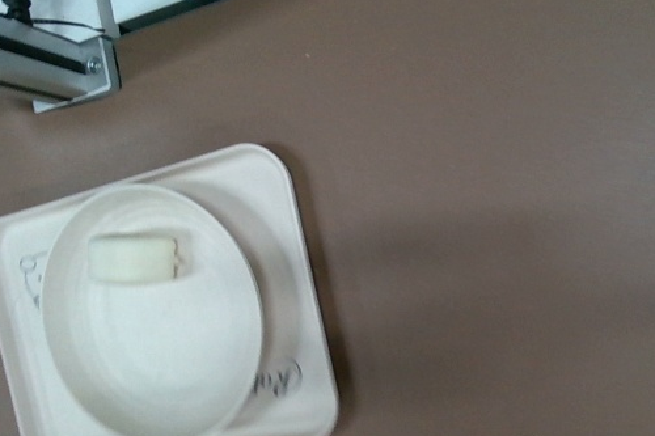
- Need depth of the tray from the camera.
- around 36.5 cm
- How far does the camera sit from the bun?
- around 37.4 cm
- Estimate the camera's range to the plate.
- around 40.7 cm
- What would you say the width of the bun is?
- around 3.4 cm
